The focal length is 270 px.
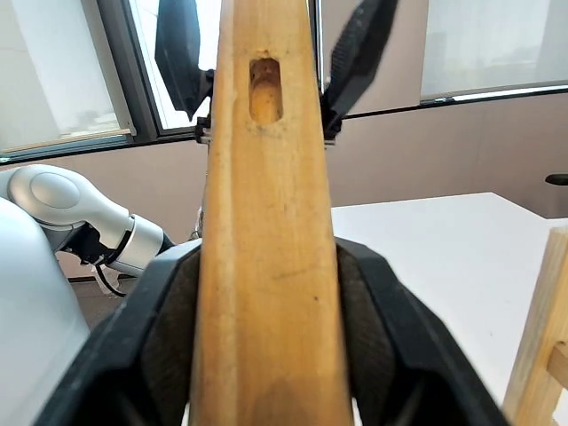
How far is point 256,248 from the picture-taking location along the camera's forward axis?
7.7 centimetres

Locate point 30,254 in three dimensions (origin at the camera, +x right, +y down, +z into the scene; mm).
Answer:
(-225, 24, 246)

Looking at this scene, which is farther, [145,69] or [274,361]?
[145,69]

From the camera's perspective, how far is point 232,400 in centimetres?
6.5

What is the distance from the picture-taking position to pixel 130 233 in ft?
1.12

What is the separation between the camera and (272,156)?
0.283 feet

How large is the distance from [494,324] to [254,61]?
0.50 m

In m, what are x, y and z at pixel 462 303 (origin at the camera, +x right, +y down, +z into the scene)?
(0.308, 0.125, 0.446)

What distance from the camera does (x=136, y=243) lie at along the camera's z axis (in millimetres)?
344

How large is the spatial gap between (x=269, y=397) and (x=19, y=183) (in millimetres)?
337

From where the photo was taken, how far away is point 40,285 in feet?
0.81

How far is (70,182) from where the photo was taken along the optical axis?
0.29 m

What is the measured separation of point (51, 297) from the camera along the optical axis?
0.26 meters

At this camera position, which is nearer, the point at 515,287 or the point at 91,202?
the point at 91,202

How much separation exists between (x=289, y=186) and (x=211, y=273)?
0.04 m

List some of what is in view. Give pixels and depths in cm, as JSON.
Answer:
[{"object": "leg", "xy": [267, 267], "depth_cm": 7.5}]

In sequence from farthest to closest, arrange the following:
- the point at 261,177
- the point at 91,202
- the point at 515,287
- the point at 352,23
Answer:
the point at 515,287, the point at 91,202, the point at 352,23, the point at 261,177

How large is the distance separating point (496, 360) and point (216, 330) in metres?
0.44
